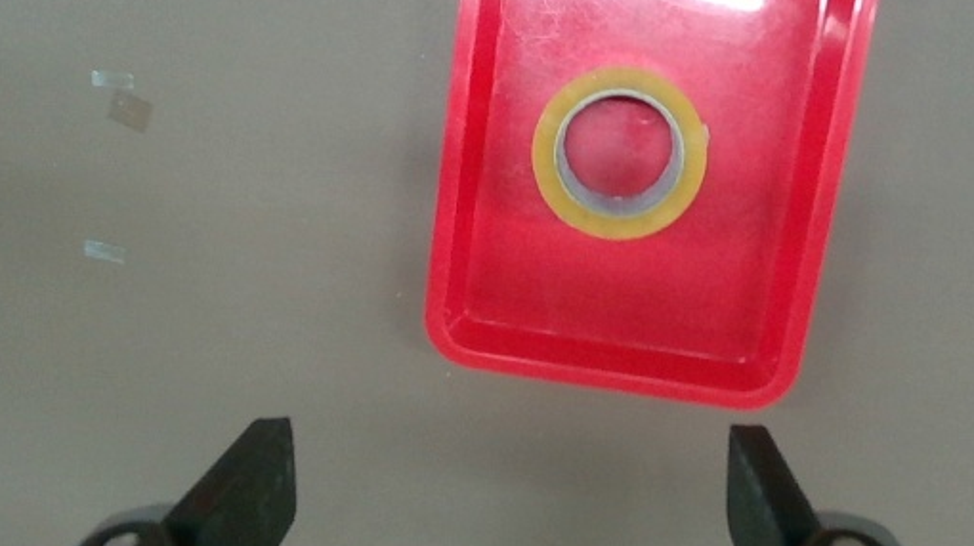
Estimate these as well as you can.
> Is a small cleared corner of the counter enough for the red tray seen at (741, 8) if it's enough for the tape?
no
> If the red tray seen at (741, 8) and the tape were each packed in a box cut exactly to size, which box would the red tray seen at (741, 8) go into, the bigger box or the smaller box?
the bigger box
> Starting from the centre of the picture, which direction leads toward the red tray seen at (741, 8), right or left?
right
